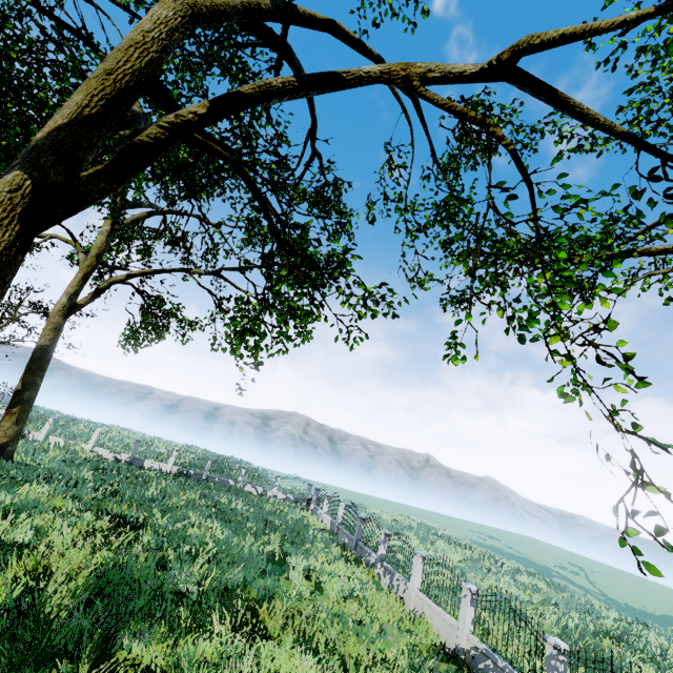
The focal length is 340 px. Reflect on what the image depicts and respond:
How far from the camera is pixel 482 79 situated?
554 cm

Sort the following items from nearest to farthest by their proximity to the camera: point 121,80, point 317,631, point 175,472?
point 121,80, point 317,631, point 175,472

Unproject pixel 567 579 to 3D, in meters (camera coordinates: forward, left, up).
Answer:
(34.34, -23.56, -24.85)

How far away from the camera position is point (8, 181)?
502 centimetres

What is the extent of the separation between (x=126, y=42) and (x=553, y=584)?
39.1 metres

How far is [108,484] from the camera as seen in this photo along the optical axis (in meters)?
20.8

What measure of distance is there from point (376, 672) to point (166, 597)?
253 inches

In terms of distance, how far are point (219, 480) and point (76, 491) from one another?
1355cm

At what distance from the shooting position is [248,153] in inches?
384

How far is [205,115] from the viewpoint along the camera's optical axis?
573 centimetres

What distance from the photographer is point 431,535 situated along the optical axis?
3397 centimetres

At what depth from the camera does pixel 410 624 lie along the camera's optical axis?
40.0 ft

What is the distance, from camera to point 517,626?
52.2 ft

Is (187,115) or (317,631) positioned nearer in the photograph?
(187,115)

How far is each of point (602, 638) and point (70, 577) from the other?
22821 millimetres

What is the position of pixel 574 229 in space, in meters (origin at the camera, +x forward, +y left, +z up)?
(7.21, -5.10, 2.29)

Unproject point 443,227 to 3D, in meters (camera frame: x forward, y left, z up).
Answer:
(16.58, -5.26, 5.36)

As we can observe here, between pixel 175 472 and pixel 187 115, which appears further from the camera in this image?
pixel 175 472

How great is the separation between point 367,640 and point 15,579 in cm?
967

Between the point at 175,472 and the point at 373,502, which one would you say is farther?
the point at 373,502

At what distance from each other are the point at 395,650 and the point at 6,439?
73.0 ft

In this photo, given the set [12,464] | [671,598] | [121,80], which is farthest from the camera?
[671,598]

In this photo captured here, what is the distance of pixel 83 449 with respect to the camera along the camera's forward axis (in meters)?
26.7
